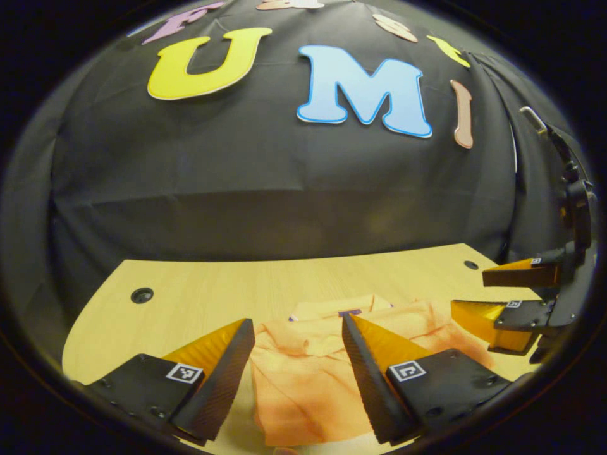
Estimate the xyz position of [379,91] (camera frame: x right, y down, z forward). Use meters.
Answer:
(0.195, -0.394, 0.379)

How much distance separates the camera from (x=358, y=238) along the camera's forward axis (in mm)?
520

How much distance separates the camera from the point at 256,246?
1.572 feet

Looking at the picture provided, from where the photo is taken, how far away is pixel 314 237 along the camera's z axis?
49.6 centimetres

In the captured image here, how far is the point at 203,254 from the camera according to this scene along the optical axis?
46.4 cm

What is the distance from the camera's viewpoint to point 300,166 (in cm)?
42.8

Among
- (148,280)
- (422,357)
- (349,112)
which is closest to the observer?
(422,357)

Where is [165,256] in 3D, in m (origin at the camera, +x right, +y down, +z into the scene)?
(-0.371, 0.089, 0.450)

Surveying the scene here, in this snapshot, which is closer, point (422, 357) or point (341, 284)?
point (422, 357)

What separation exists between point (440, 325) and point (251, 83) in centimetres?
66.6

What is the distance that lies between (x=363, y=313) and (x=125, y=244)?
63.7cm

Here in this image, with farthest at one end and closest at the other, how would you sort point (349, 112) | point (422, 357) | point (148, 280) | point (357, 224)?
point (357, 224)
point (349, 112)
point (148, 280)
point (422, 357)

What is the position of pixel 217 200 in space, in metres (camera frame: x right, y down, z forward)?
(-0.194, -0.070, 0.423)

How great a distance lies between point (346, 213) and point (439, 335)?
36.8cm

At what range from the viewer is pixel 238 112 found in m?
0.364

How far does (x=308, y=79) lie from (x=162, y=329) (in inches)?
25.30

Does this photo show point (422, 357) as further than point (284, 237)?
No

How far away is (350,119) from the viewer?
404mm

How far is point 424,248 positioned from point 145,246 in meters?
0.854

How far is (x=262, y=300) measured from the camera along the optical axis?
334mm

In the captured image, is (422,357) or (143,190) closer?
(422,357)

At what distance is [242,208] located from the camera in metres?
0.440

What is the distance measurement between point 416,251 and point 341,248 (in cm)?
23.8
